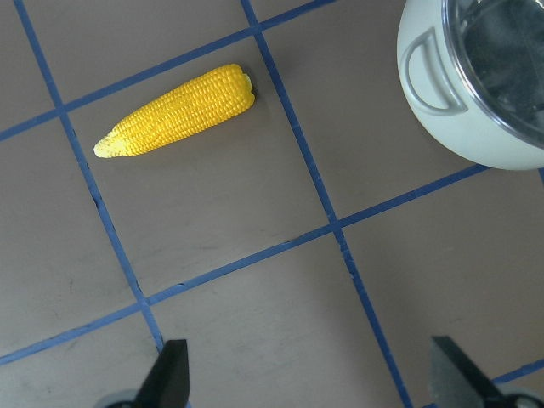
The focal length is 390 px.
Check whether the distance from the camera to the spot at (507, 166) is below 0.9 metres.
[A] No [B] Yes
B
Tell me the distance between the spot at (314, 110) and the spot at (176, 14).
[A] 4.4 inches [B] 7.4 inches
B
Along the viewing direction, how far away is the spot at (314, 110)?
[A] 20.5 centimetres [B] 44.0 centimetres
B
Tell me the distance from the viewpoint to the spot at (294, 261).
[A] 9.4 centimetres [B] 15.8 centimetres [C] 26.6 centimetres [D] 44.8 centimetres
D
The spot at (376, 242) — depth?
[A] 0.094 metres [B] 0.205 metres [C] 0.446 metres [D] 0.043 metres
C
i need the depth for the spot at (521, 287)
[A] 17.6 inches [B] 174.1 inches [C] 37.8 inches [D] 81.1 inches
A
